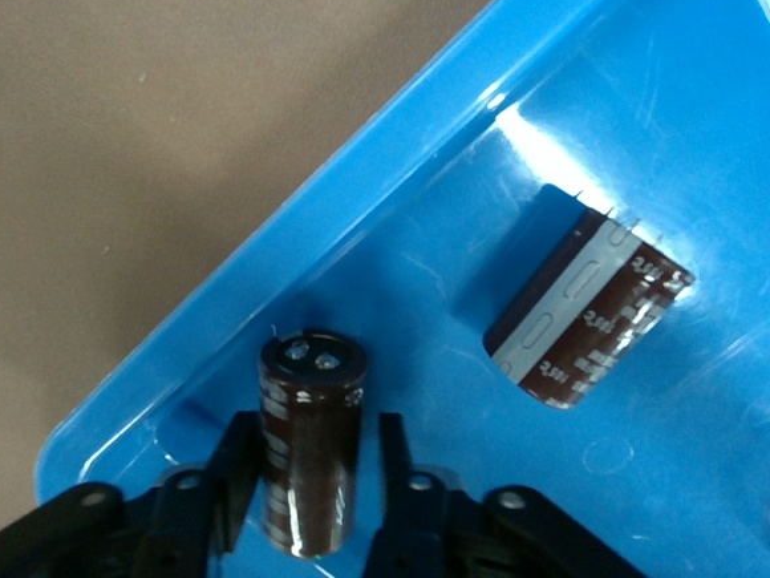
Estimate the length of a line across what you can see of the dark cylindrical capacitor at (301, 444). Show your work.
Real span ≈ 2.5 cm
Edges: (266, 444), (357, 444)
Apparent span = 357 − 266 = 91 px
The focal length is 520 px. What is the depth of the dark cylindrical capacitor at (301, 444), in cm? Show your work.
Distance = focal length × real span / apparent span = 520 × 2.5 / 91 = 14.3 cm
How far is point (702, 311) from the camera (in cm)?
15.2
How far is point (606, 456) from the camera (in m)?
0.172
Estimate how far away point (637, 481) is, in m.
0.176
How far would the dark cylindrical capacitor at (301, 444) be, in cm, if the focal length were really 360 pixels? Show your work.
Distance = focal length × real span / apparent span = 360 × 2.5 / 91 = 9.9 cm
